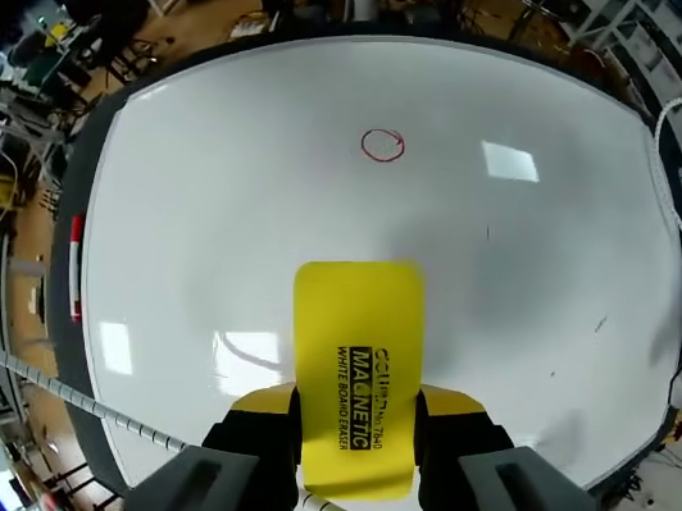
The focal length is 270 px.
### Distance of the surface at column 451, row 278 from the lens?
Approximately 0.192 metres.

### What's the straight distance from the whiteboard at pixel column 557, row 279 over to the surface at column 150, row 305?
Roughly 0.377 metres.

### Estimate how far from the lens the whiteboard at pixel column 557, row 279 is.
The camera is 0.183 metres from the whiteboard at pixel column 557, row 279.

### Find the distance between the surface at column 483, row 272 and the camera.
It's roughly 0.190 metres from the lens.

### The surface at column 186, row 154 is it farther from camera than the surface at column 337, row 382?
Yep

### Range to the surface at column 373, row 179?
Approximately 0.207 metres.

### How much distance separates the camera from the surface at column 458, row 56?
It's roughly 0.221 metres from the lens.

